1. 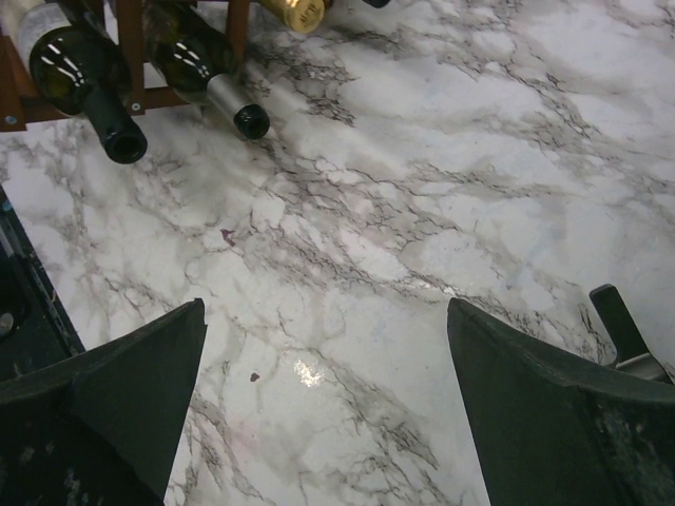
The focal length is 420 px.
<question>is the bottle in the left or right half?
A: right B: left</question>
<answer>B</answer>
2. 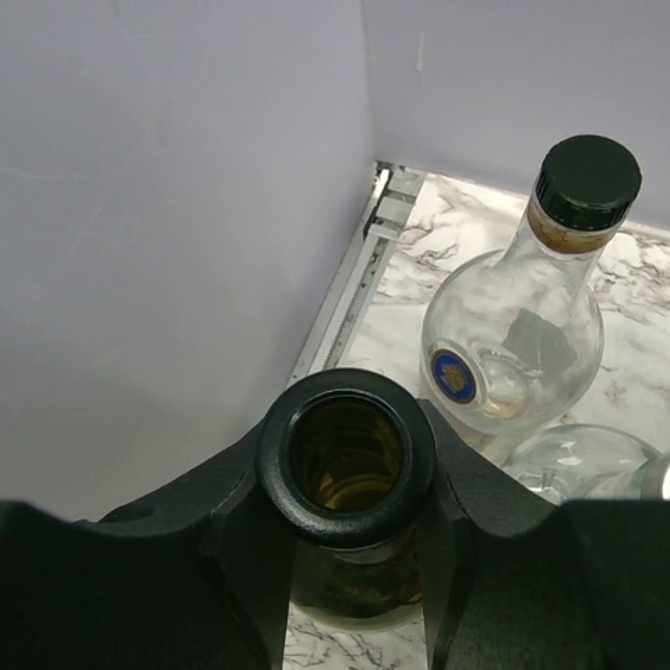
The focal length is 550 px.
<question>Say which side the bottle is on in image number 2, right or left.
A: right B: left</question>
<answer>A</answer>
